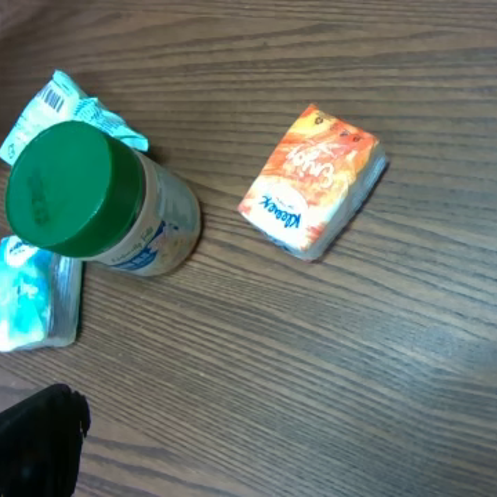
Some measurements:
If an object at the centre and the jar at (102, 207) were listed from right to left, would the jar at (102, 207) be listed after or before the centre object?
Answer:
After
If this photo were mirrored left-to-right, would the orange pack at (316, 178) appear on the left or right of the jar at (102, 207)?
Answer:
Left
